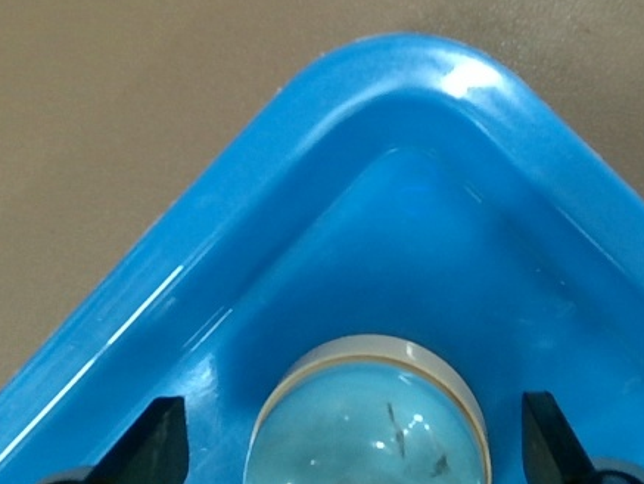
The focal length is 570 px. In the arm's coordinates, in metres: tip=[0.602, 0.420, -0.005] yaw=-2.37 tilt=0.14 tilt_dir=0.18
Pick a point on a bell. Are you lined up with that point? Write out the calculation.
Bell: at (367, 431)
Where the gripper would land: (354, 404)
Gap right in the image ≈ 0.009 m
Gap up in the image ≈ 0.008 m (measured parallel to the ground, though from here the point appears below the landing spot)
Image right, in the arm's axes = (cos(yaw), sin(yaw)) = (cos(-2.37), sin(-2.37)) = (-0.717, -0.697)
Image up, in the arm's axes = (-sin(yaw), cos(yaw)) = (0.697, -0.717)
Move = gap right × image right + gap up × image up = 0.009 × (-0.717, -0.697) + 0.008 × (0.697, -0.717) = (-0.001, -0.012) m
Goal = tip + move = (0.602, 0.420) + (-0.001, -0.012) = (0.601, 0.408) m
Distance to move = √((-0.001)² + (-0.012)²) = 0.012 m
Lined up (within 0.02 m)? 0.012 < 0.02, so yes
